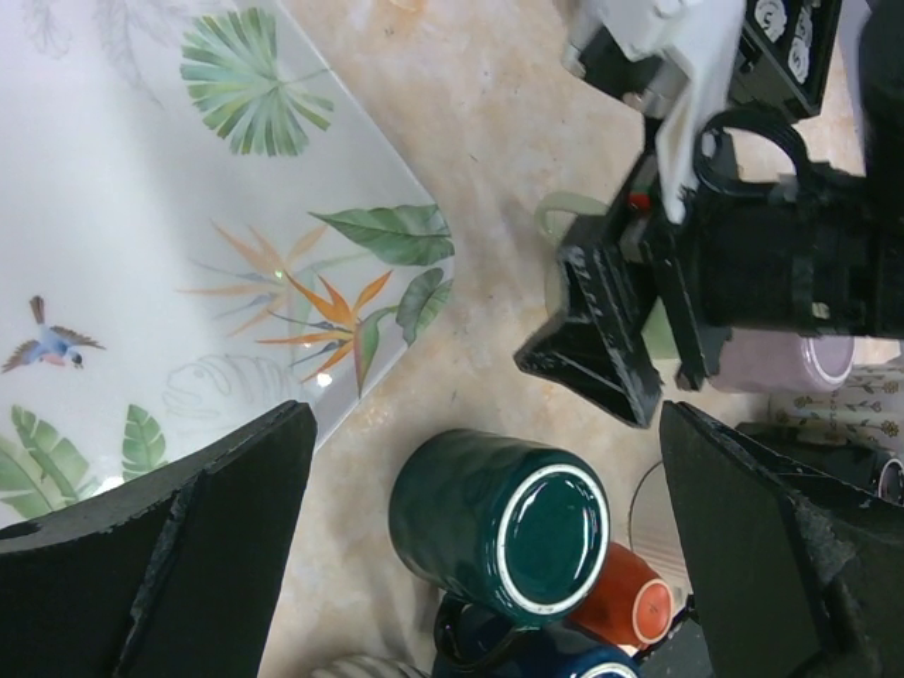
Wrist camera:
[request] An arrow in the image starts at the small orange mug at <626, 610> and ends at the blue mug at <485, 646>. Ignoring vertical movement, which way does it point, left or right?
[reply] left
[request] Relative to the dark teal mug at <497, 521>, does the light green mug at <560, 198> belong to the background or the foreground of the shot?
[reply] the background
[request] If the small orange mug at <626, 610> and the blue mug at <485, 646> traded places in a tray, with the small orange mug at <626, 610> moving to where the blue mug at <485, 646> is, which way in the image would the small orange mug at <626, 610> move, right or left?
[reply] left
